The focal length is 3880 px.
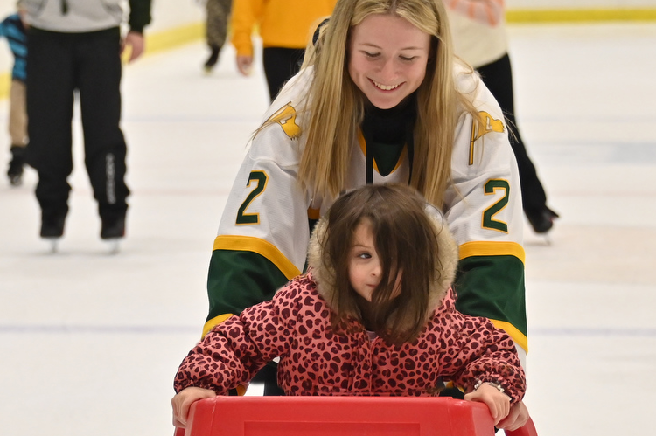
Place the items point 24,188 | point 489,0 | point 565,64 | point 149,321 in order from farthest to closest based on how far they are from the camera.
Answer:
point 565,64 → point 24,188 → point 489,0 → point 149,321

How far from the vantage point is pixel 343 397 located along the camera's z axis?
160 inches

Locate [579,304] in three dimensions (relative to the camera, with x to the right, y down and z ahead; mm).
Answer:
(751, 259, 11588)

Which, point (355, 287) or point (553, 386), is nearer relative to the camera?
point (355, 287)

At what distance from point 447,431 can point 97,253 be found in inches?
377

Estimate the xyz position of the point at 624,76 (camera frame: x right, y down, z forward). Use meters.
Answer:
(2.04, -0.97, 26.70)

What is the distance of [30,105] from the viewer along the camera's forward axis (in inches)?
524

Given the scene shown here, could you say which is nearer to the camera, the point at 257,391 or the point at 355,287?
the point at 355,287

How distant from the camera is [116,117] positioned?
13.4 m

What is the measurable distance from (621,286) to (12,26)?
13.6 feet

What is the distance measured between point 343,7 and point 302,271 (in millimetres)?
350

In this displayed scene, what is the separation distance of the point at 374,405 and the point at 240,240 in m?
0.74

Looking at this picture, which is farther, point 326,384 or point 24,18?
point 24,18

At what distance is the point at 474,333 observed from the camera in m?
4.45

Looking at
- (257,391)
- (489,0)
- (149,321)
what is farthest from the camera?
(489,0)

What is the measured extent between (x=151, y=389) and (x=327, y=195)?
15.5 ft

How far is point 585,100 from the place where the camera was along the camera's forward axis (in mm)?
23838

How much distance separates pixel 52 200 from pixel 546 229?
174 cm

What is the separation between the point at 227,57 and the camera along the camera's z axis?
30848 millimetres

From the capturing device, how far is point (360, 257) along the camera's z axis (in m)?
4.31

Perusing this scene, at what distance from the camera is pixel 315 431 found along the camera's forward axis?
404cm

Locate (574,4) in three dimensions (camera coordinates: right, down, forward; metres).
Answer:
(2.30, -1.99, 36.30)

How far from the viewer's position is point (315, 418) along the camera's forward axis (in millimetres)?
4031
